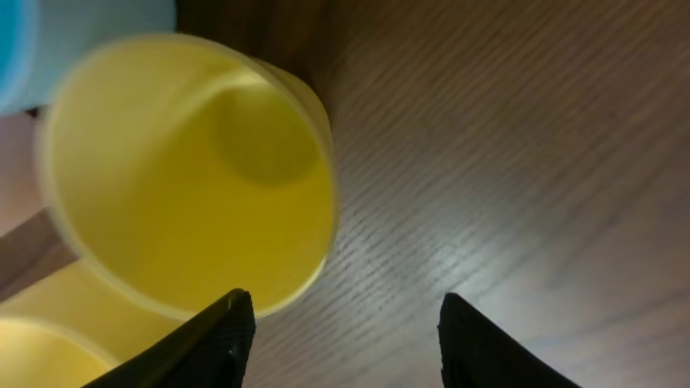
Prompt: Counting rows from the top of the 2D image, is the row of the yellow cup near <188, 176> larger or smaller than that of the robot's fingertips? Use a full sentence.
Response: The row number is smaller for the yellow cup near <188, 176>.

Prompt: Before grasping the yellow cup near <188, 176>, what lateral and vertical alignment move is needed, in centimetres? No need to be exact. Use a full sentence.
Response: Aligning the claw with the yellow cup near <188, 176> in the end effector's frame takes 6 cm to the left and 2 cm up.

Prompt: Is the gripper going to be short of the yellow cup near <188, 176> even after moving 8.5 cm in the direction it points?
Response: No

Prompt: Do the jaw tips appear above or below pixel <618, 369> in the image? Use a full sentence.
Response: The jaw tips appear above pixel <618, 369> in the image.

